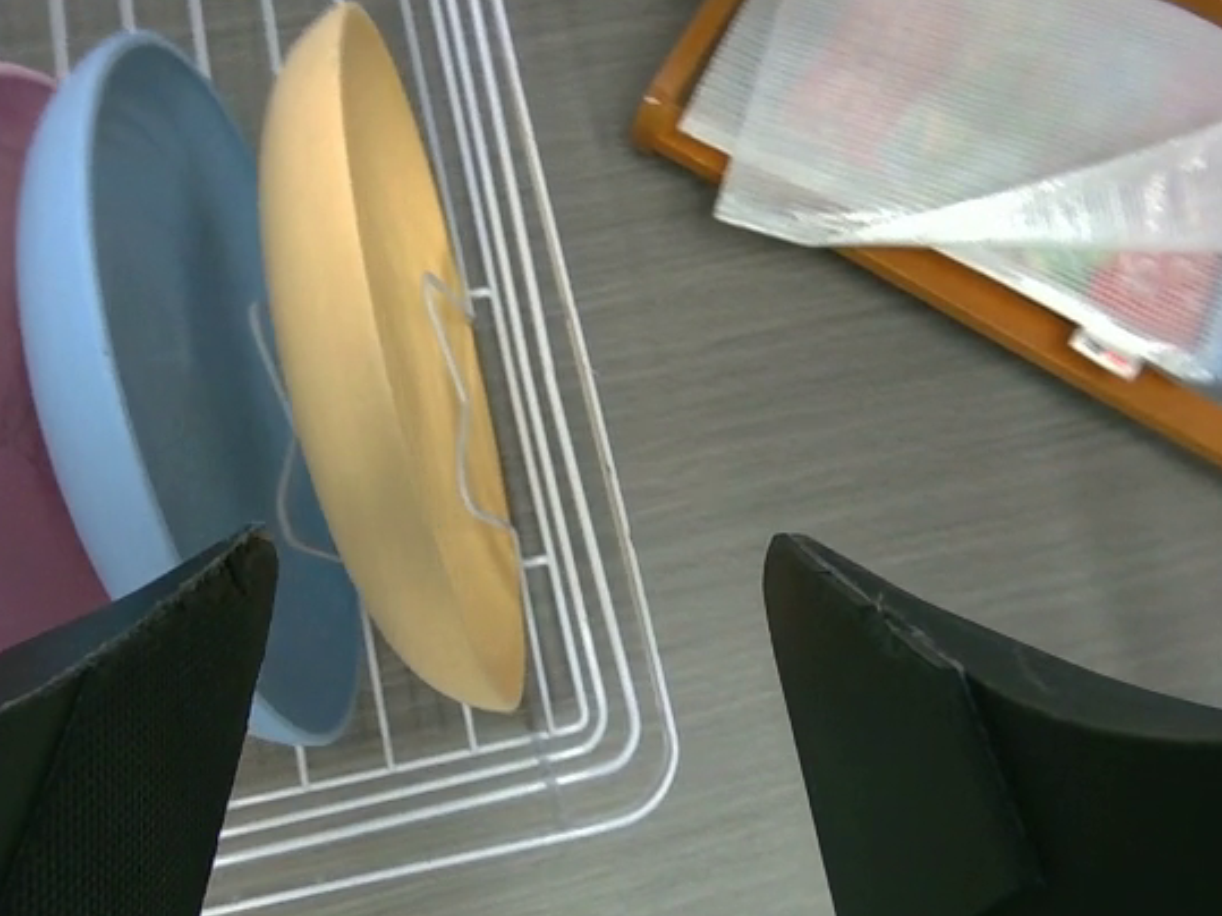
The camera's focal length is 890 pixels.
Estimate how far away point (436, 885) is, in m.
0.328
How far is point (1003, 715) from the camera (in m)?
0.076
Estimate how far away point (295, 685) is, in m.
0.237
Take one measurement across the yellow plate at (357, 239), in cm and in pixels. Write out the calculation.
True size ≈ 16.0 cm
Opposite edges: (308, 28), (451, 696)
Size in the image = √((451 - 308)² + (696 - 28)²) = 683 px
